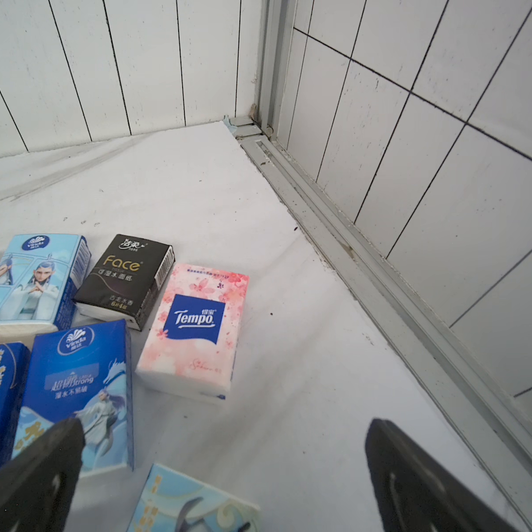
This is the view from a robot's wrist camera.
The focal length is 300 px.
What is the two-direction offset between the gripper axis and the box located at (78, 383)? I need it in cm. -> left: 7.6 centimetres and down: 2.9 centimetres
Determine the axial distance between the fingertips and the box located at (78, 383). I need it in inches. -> 1.9 inches
